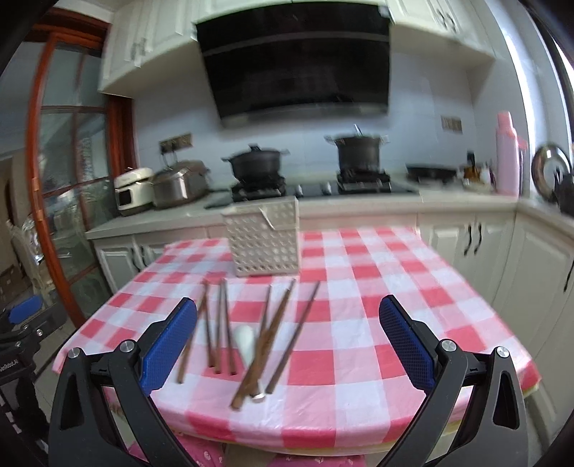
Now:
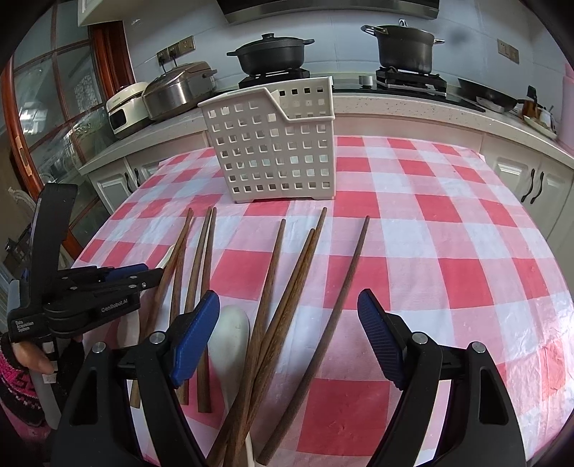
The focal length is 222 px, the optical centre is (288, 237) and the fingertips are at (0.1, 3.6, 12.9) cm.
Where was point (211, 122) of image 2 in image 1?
[228, 226]
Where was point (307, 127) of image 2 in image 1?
[283, 232]
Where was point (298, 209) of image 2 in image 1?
[278, 280]
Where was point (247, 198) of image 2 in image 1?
[246, 274]
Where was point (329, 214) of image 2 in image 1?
[296, 281]
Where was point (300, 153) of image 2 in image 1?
[279, 247]
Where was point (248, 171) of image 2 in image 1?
[248, 258]
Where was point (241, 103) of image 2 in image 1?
[247, 218]
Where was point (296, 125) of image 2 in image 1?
[277, 231]
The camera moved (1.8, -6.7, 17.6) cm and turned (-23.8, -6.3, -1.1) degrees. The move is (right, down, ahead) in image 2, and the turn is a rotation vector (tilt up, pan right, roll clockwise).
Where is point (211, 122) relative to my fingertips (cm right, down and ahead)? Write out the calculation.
In image 1: (228, 226)
Lens distortion: too large to triangulate
Depth ≈ 22.0 cm
Right of the camera ≈ -8.9 cm
Down from the camera ≈ -13.2 cm
Offset = (right, down, depth) − fingertips = (-8.9, -13.2, 22.0) − (0.1, 3.6, 12.9) = (-9.0, -16.8, 9.1) cm
Between the fingers? no
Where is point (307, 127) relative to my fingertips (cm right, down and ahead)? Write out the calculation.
In image 1: (283, 232)
Lens distortion: small
Without the rotation = (283, 232) rotated by (23.8, 6.3, 1.1) degrees = (310, 133)
Disparity in y = 133 − 127 = 6 px, too small to triangulate
Depth ≈ 21.2 cm
Right of the camera ≈ 2.0 cm
Down from the camera ≈ -11.6 cm
Offset = (right, down, depth) − fingertips = (2.0, -11.6, 21.2) − (0.1, 3.6, 12.9) = (1.9, -15.2, 8.3) cm
Between the fingers? no
